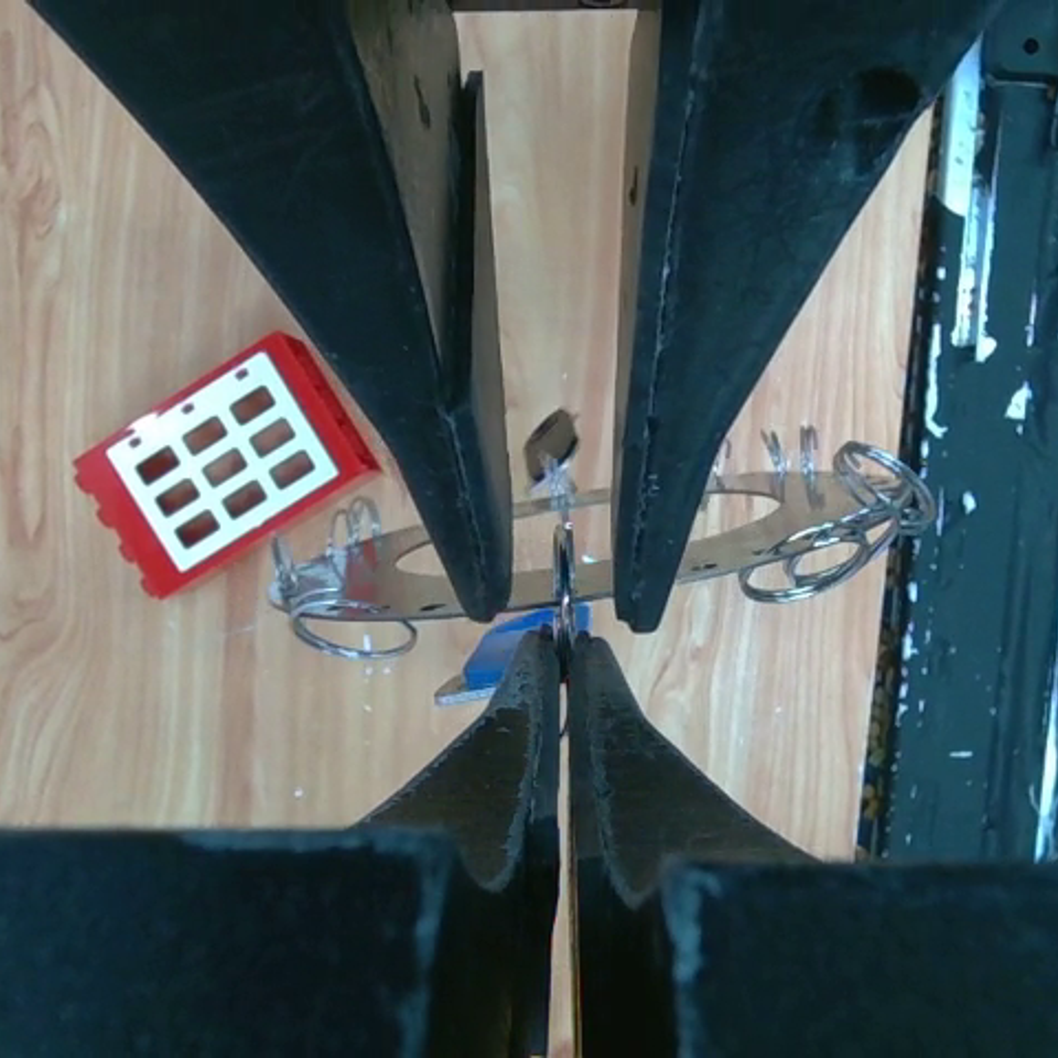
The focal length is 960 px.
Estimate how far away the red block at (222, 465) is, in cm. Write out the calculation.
Real span ≈ 6.3 cm
Opposite edges: (178, 394), (267, 536)
Span in pixels = √((267 − 178)² + (536 − 394)²) = 168 px
Distance from the camera = focal length × real span ÷ span in pixels = 960 × 6.3 ÷ 168 = 36.0 cm
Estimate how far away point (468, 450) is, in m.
0.10
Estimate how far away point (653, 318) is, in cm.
8.6
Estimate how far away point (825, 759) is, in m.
0.40
